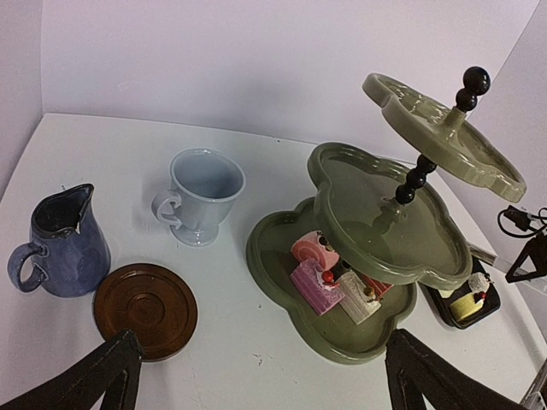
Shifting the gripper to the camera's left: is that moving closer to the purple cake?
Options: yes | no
no
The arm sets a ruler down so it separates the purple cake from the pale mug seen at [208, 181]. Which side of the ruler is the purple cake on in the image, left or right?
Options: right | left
right
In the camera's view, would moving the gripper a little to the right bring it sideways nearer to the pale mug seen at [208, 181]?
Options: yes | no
no
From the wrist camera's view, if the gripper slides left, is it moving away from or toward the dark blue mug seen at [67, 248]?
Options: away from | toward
toward
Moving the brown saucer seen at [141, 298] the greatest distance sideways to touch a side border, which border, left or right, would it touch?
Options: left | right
right
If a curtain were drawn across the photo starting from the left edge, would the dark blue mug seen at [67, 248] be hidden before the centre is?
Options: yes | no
yes
